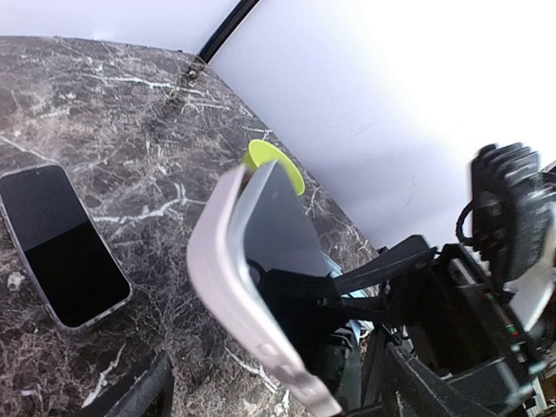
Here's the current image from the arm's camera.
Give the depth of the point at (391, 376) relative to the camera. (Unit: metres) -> approximately 0.08 metres
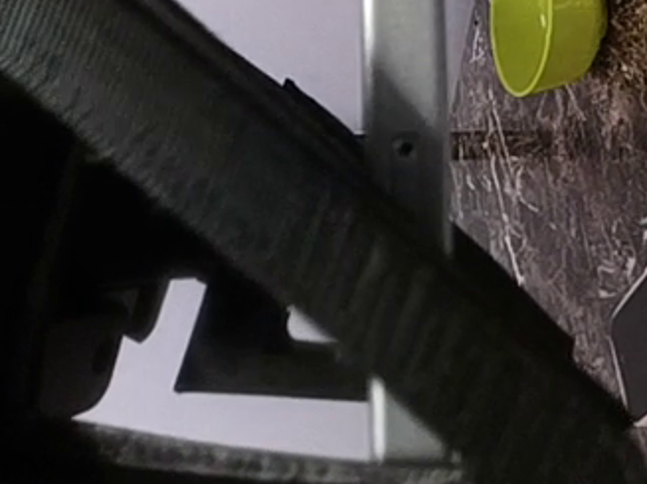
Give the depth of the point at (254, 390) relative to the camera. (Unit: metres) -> approximately 0.13 metres
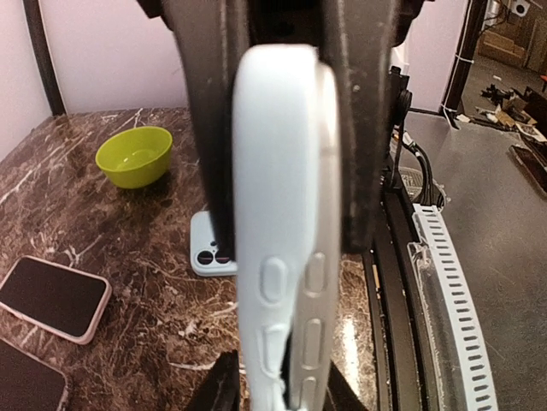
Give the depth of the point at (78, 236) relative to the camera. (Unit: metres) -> approximately 0.32 metres
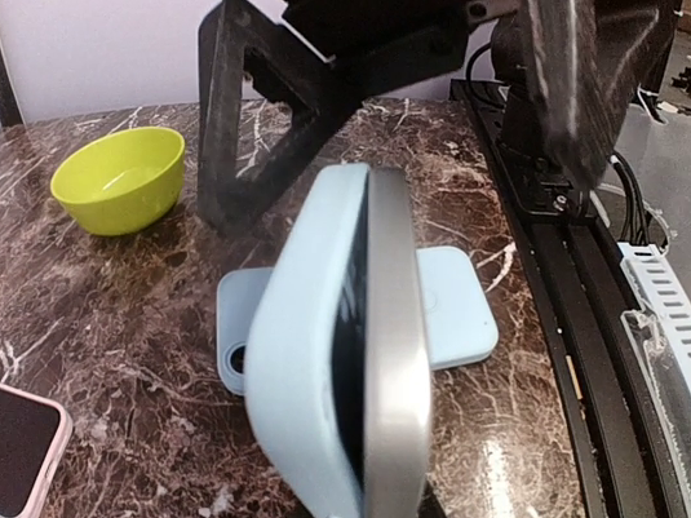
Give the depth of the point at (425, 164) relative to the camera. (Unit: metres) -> approximately 0.38 metres
